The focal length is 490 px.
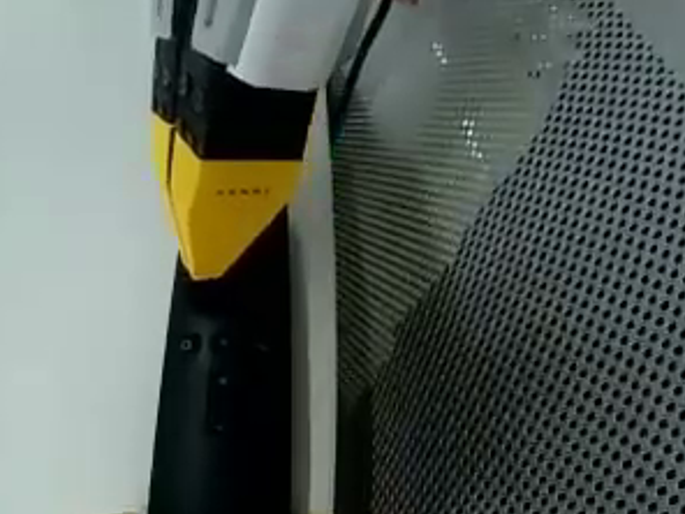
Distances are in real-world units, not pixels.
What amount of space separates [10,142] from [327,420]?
19.5cm

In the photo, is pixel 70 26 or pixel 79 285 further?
pixel 70 26

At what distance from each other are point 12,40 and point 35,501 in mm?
295

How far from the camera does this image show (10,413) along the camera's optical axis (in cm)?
12.3

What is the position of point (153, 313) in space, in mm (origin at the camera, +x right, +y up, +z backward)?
(-63, -19, -155)

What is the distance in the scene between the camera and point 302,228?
7.23 inches

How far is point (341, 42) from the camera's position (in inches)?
3.32

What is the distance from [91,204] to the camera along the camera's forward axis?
7.01 inches

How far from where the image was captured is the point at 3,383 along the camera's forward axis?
128mm

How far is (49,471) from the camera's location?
116 mm

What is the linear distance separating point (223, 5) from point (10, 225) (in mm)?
146

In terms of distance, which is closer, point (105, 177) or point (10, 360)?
point (10, 360)

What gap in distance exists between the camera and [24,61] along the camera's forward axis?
0.236 m

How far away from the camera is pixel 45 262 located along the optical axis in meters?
0.158

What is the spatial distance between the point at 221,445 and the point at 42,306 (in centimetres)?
8.5

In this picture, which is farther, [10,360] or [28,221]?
[28,221]

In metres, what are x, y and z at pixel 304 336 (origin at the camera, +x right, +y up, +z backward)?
(-0.012, -0.026, -0.157)

